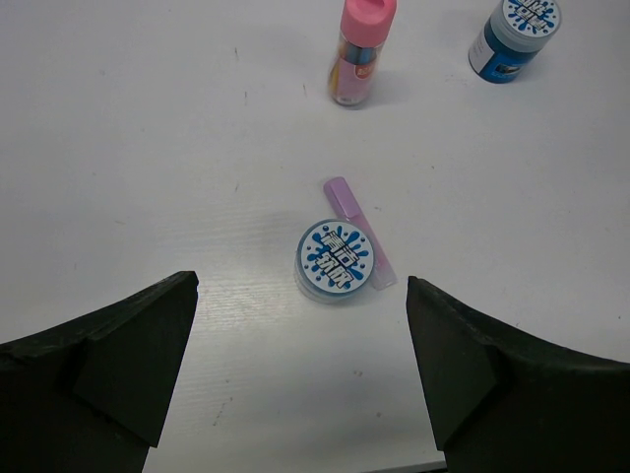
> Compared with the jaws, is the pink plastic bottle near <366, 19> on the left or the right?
right
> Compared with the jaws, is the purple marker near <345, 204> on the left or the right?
right
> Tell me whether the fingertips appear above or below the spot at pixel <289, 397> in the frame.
above
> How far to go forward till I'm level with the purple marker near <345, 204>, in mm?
roughly 183 mm
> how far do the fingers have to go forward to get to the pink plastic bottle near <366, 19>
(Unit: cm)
roughly 24.5 cm
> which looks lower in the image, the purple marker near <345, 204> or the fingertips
the fingertips
